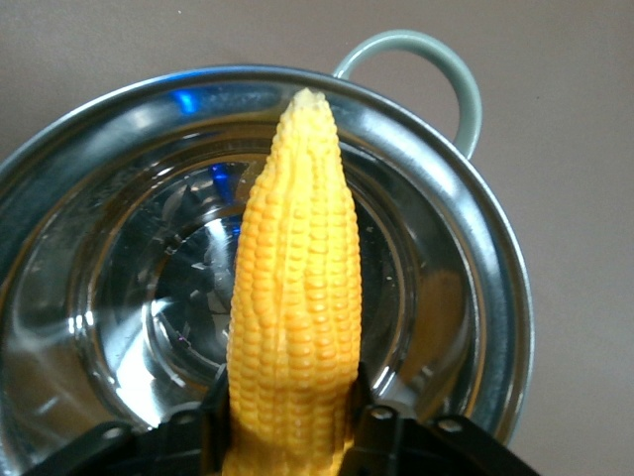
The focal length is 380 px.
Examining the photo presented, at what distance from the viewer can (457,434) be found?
10.2 centimetres

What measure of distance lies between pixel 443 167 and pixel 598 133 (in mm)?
248

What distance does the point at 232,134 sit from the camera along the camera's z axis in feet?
0.54

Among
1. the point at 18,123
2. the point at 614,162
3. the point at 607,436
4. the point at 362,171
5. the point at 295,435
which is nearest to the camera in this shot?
the point at 295,435

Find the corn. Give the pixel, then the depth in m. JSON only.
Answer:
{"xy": [297, 288], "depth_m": 0.125}

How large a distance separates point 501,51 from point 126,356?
1.098 ft

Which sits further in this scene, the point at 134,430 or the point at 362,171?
the point at 362,171

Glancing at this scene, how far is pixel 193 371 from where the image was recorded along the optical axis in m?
0.24

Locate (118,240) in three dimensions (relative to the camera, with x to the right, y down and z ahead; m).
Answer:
(-0.108, 0.000, 0.205)

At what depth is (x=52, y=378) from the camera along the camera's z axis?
0.18 metres

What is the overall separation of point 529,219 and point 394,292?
153 mm

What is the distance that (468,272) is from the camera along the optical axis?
0.17 meters

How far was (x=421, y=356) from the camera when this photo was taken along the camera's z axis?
21.8cm

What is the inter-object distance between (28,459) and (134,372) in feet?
0.20

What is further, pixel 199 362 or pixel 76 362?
pixel 199 362

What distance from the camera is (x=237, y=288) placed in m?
0.13

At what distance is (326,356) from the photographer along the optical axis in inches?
5.09

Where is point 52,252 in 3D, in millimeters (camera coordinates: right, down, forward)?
(-118, 6, 169)
